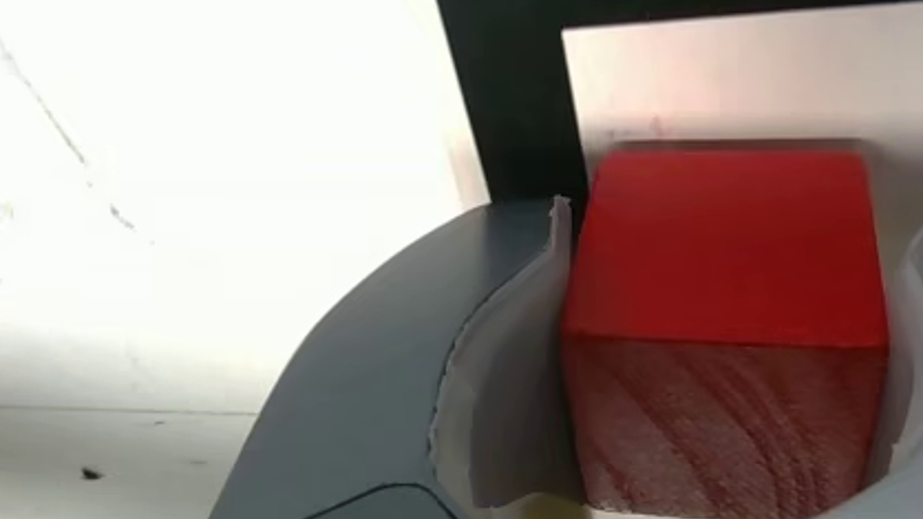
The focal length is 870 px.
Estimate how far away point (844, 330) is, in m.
0.103
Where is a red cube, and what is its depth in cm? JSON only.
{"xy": [723, 332], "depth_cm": 10.6}
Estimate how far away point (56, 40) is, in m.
0.144
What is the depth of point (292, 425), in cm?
8.5
